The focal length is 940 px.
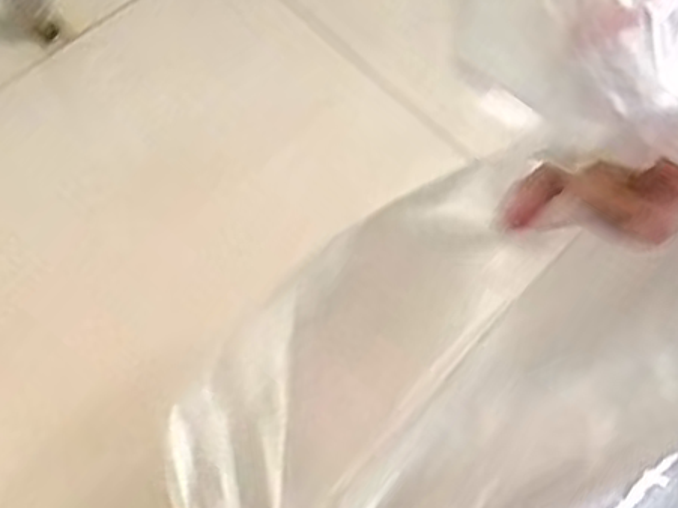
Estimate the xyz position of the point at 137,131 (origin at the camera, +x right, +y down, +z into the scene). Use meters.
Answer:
(-0.214, -0.131, 1.004)

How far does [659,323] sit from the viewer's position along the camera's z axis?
335 mm

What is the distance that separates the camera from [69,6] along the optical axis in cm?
96.3

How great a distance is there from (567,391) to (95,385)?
0.736 meters

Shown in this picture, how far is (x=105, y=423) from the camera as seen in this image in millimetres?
994

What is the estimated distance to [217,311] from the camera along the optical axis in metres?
1.013

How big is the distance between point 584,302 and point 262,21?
70.1 cm

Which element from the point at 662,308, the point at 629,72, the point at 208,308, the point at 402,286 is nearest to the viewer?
the point at 629,72

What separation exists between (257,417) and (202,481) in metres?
0.052

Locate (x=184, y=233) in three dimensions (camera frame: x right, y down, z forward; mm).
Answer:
(-166, -22, 1016)

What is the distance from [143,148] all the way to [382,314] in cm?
66.2

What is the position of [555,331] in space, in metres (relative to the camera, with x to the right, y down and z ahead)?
(0.082, 0.029, 0.353)

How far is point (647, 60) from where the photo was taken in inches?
10.84

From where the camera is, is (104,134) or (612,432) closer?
(612,432)

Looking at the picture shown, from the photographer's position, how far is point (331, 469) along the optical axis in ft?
1.410

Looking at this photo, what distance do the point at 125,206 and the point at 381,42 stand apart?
0.323 meters

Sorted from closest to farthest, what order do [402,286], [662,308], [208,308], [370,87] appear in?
[662,308] → [402,286] → [370,87] → [208,308]

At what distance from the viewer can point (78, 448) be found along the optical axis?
982mm

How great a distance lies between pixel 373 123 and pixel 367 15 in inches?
5.03

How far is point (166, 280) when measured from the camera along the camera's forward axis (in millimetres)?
1012

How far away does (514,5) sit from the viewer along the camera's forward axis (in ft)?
0.938

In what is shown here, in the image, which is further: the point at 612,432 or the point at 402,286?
the point at 402,286

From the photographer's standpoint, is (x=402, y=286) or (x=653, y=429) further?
(x=402, y=286)
